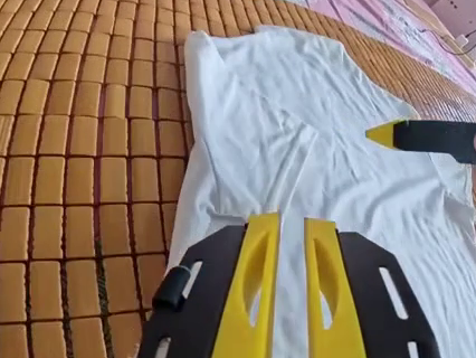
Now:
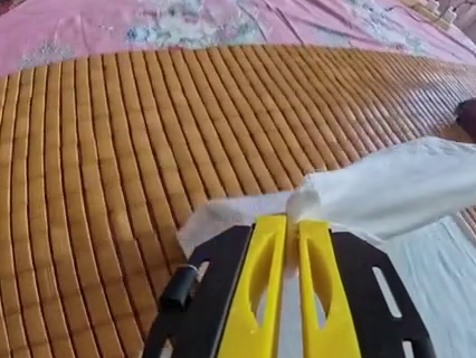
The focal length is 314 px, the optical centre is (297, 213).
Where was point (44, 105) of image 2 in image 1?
out of view
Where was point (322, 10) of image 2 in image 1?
[363, 6]
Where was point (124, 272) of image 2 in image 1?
[101, 149]
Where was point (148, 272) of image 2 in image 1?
[131, 158]
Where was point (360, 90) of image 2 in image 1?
[391, 79]
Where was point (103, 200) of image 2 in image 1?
[103, 71]
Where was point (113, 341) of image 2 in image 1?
[56, 228]
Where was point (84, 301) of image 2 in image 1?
[37, 168]
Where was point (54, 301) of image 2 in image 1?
out of view
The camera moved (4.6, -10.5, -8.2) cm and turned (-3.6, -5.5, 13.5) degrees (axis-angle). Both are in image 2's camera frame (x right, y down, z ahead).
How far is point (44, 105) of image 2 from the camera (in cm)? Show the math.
Match in image 1: out of view, so can't triangulate
Depth by eye ≈ 41.4 cm
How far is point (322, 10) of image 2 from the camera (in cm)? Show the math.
Match in image 1: (363, 6)
Lens distortion: too large to triangulate
Depth by eye ≈ 90.2 cm
